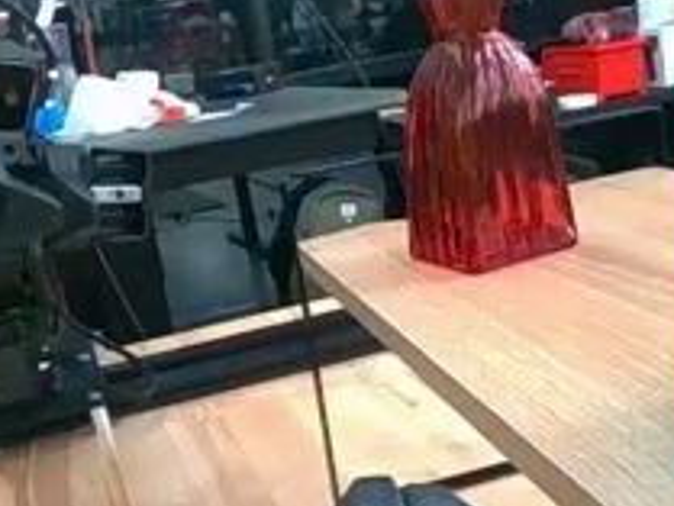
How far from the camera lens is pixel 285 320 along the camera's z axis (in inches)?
36.75

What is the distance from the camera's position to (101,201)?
24.82 inches

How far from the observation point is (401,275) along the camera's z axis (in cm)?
42.4

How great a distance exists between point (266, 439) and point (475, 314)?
33.7 centimetres

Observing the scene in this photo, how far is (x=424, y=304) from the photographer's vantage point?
14.93 inches

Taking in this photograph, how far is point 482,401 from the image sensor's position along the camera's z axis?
11.11 inches

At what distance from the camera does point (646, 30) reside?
2.59 meters

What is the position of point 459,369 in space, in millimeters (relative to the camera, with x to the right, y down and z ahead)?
(36, 35, 310)

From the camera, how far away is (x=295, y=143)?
1280 millimetres

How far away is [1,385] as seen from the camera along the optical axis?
2.400 ft

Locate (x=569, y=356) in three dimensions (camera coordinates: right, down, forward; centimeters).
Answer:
(6.8, 3.1, 30.8)

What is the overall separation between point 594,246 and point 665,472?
0.672 feet

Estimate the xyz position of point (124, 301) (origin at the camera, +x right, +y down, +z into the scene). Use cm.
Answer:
(-25.7, 6.0, 125.6)

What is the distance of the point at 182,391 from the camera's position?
0.77 meters
